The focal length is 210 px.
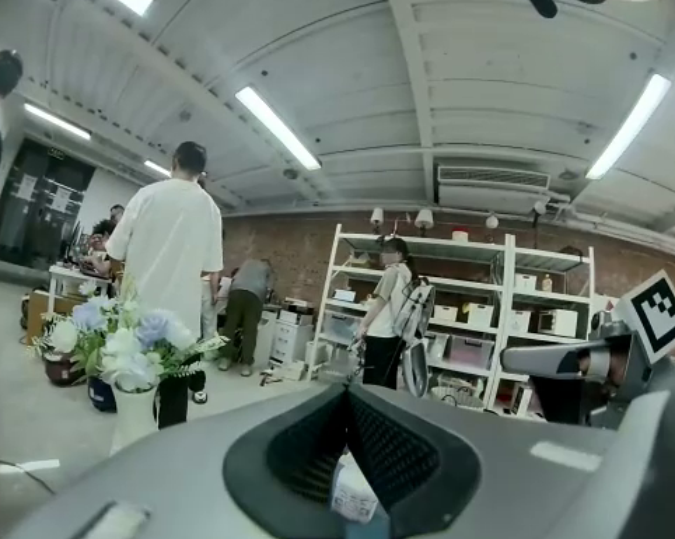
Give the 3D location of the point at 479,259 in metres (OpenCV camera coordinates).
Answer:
(1.687, -0.138, 2.222)

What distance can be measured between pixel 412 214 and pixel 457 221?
61.4 centimetres

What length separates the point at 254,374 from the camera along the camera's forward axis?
2.074 m

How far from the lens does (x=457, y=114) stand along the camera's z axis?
1.539m

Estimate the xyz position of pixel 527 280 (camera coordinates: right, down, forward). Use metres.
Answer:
(1.861, 0.080, 1.641)

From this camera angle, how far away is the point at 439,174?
2111mm

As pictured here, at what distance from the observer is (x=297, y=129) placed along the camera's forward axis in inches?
86.26

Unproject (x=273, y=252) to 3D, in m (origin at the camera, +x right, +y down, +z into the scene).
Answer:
(-1.140, -0.309, 3.698)

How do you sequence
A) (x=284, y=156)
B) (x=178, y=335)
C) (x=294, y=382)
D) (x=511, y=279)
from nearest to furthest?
1. (x=178, y=335)
2. (x=511, y=279)
3. (x=294, y=382)
4. (x=284, y=156)

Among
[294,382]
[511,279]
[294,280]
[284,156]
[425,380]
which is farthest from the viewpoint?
[294,280]

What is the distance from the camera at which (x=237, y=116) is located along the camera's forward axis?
203.1cm

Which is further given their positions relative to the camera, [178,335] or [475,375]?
[475,375]

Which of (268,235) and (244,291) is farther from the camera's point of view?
(268,235)

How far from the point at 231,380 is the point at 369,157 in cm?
296.2

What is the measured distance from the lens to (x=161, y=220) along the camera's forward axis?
0.697m

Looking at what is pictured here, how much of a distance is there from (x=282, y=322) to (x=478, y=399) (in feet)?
7.723

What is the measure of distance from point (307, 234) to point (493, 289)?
2.794m

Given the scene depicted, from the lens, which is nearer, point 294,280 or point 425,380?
point 425,380

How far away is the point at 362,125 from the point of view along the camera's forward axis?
2000 millimetres

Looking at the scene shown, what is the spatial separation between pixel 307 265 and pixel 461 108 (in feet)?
9.271

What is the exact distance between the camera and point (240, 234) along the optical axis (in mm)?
4181

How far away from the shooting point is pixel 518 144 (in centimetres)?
156.8

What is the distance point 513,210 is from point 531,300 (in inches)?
45.60
